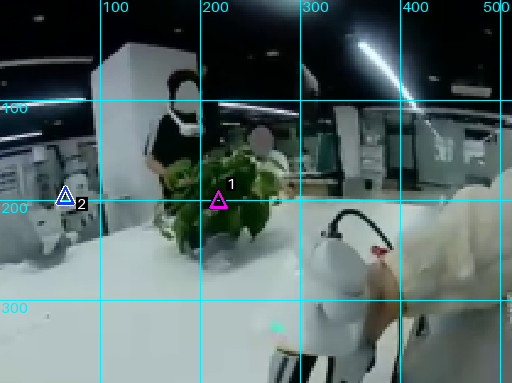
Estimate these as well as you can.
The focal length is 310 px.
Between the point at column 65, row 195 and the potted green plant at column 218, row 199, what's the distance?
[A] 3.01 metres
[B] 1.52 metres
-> A
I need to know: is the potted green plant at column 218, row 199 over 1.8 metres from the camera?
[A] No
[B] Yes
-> A
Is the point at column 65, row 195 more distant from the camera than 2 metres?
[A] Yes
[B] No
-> A
